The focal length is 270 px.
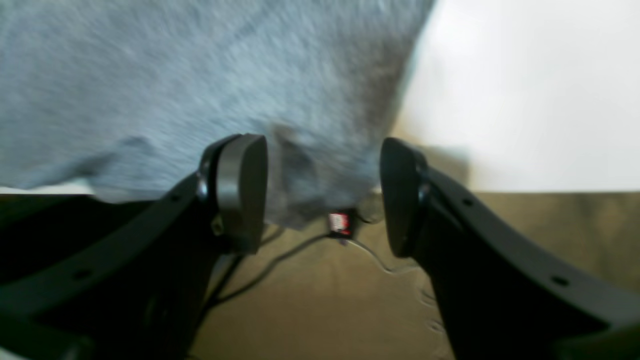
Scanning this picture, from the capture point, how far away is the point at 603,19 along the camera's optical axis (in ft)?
0.338

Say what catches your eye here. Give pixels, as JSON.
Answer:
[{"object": "t-shirt", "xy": [175, 74]}]

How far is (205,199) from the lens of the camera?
8.0 centimetres

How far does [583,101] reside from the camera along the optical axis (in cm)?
11.4

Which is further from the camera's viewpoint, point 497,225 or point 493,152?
point 493,152

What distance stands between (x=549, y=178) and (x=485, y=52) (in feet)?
0.216

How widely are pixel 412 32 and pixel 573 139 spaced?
0.085 m

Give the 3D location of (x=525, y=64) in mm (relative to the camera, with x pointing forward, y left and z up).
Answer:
(115, -87, 49)

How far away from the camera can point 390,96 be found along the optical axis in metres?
0.121

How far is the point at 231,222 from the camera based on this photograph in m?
0.086

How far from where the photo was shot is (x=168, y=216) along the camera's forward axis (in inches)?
2.75

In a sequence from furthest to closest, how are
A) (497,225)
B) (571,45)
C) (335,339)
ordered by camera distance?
(335,339) > (571,45) > (497,225)

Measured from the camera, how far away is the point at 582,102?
4.50 inches

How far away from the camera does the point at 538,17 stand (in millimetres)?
108

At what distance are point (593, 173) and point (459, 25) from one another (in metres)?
0.090

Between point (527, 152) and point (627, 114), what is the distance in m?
0.038

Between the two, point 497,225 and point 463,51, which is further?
point 463,51

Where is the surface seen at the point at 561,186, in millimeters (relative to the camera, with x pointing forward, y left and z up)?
(127, -113, -3)
